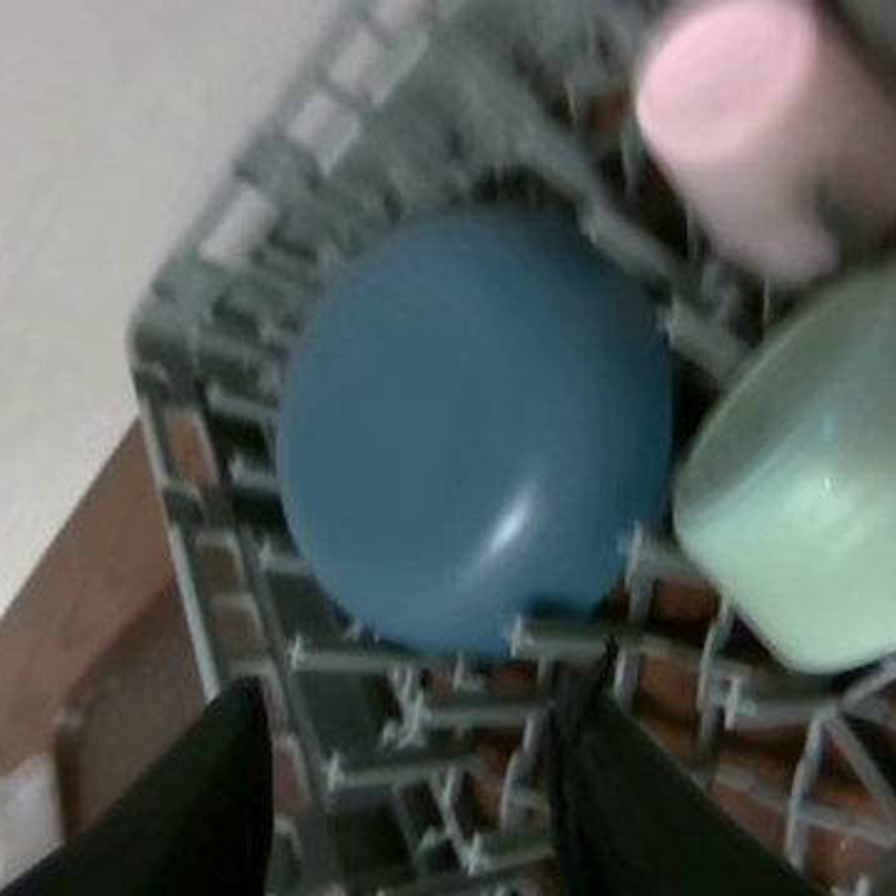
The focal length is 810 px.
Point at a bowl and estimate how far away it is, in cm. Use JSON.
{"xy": [476, 411], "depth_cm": 29.6}
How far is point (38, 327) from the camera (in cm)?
60.4
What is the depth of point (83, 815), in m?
0.64
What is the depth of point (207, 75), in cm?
51.7
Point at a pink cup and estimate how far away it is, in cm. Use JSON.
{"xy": [775, 123], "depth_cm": 23.5}
